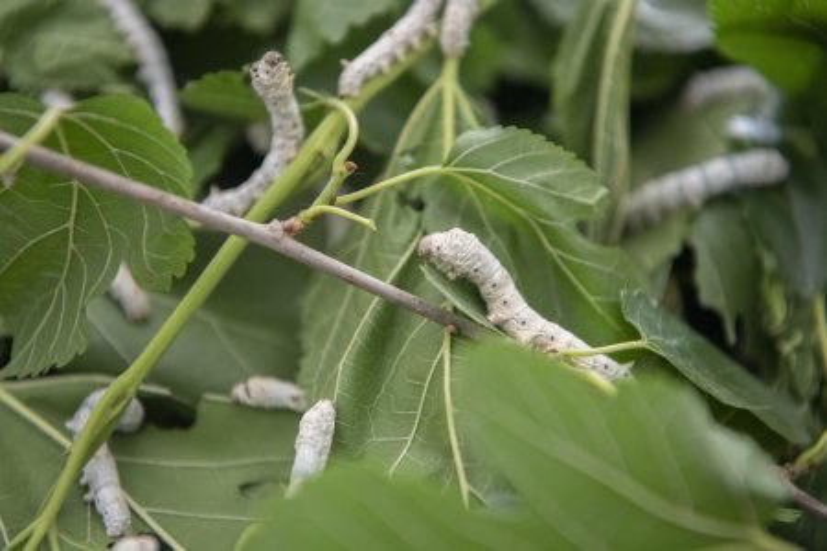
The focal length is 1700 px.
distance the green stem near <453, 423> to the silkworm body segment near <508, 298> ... 4 cm
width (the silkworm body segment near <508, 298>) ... 1 cm
